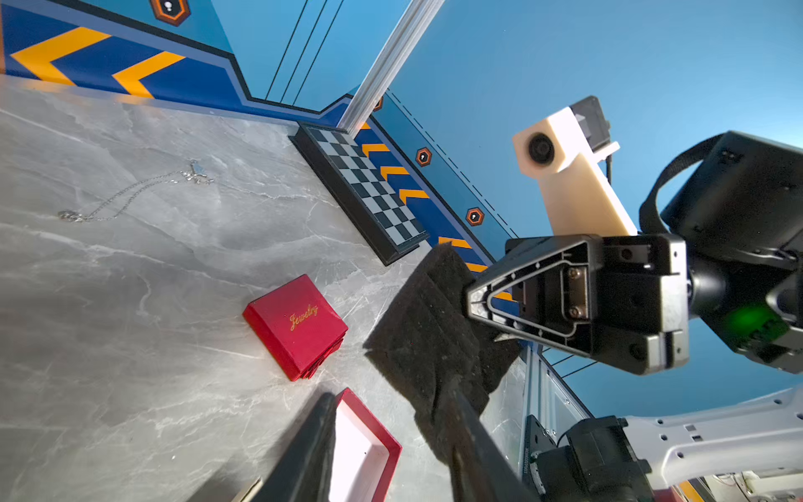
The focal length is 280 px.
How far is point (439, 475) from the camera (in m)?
0.34
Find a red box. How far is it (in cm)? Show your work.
Position in the image: (297, 323)
Edge pixels: (273, 291), (323, 359)
Size in the image = √((323 − 273)² + (359 − 291)²) = 84 px
Real size ≈ 8.9 cm
Depth = focal length × real size ÷ size in the image = 280 × 8.9 ÷ 84 = 29.7 cm
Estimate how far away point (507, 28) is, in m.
0.60
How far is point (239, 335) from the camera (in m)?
0.28
